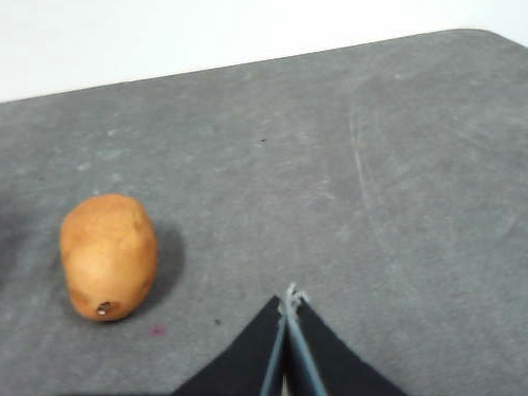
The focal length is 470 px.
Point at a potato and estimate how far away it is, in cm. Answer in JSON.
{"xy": [109, 257], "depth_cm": 28.2}
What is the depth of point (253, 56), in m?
0.725
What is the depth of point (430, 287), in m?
0.296
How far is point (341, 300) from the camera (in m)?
0.295
